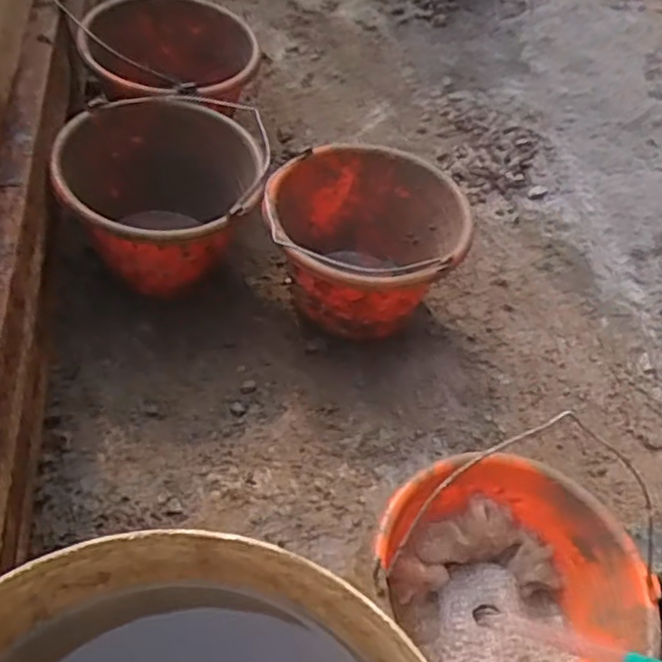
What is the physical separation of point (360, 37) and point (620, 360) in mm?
811

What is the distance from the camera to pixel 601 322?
0.968 m

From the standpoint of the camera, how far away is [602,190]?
43.27 inches

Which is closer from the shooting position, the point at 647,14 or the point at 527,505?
the point at 527,505

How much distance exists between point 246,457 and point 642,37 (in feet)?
3.428

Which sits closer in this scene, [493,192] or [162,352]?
[162,352]

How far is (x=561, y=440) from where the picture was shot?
0.863m

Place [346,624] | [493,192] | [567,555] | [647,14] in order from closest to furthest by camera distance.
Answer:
[346,624] → [567,555] → [493,192] → [647,14]

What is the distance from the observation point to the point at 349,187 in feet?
3.086

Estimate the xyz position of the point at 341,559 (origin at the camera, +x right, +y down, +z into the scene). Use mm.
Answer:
(11, 236, 735)

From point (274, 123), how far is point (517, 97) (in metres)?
0.436

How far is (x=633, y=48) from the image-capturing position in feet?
4.148

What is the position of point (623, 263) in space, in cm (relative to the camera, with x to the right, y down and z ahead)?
(42.3, -9.7, 102.4)

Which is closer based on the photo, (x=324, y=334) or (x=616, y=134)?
(x=324, y=334)

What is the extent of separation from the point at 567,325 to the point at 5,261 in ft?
2.281

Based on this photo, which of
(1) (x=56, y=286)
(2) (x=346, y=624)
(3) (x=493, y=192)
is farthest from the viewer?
(3) (x=493, y=192)

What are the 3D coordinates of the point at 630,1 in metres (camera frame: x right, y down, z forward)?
(0.585, -0.643, 1.383)

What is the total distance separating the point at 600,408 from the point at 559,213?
334 mm

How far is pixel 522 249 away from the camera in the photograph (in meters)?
1.047

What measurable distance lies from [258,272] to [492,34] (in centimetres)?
77.3

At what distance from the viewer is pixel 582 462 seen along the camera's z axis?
0.850 metres

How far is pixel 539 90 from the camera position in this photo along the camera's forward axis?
1.266 m

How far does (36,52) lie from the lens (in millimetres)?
866
